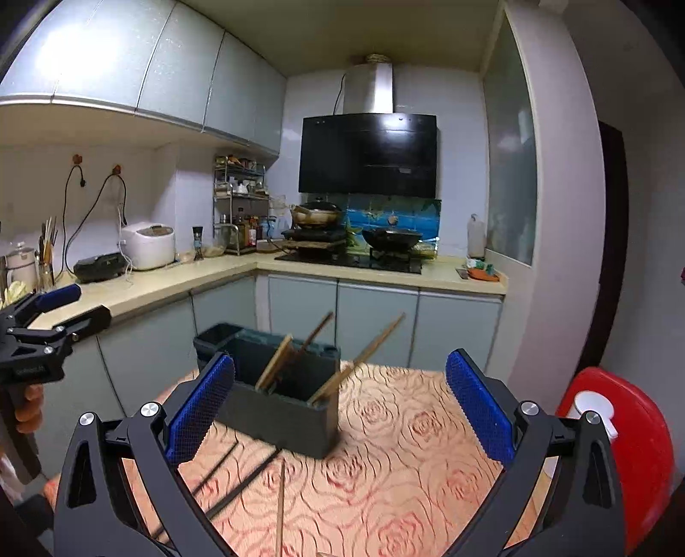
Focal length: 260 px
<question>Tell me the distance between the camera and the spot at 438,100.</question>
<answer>Approximately 134cm</answer>
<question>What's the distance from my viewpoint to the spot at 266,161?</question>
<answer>Approximately 170cm</answer>
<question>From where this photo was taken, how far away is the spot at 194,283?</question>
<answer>Approximately 90cm</answer>
